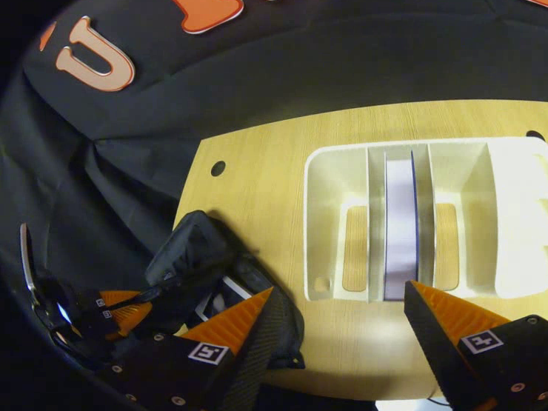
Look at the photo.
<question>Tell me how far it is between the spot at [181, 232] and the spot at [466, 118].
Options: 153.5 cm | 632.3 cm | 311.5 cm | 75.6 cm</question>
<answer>75.6 cm</answer>
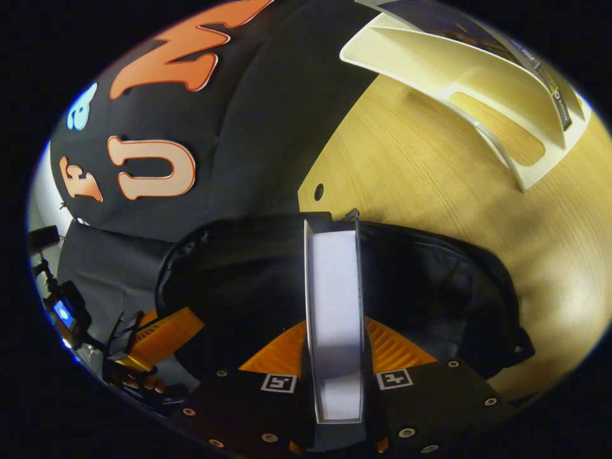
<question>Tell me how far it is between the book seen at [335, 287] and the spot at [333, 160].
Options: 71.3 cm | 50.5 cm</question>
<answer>50.5 cm</answer>
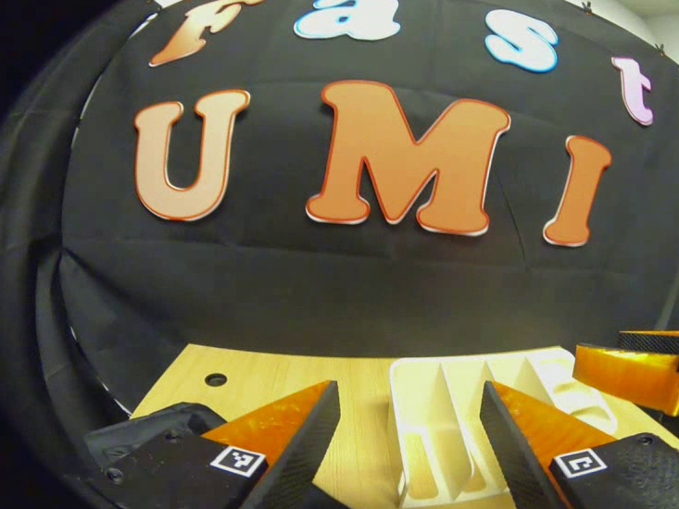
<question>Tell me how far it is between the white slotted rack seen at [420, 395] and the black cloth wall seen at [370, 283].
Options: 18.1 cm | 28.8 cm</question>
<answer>28.8 cm</answer>
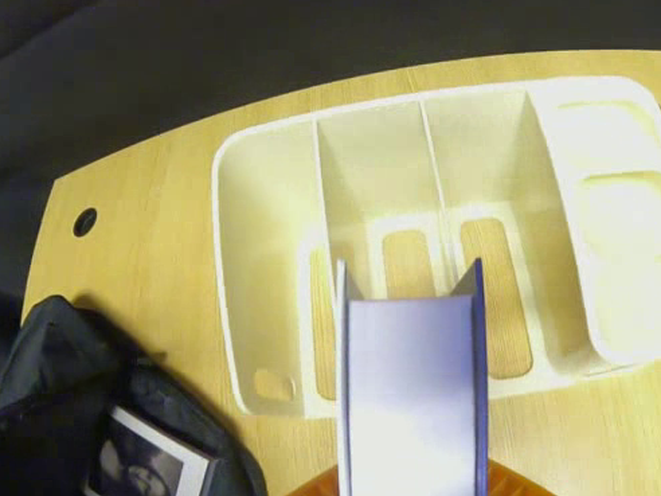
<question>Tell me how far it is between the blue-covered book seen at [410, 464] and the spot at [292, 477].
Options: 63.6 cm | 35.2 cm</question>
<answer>35.2 cm</answer>
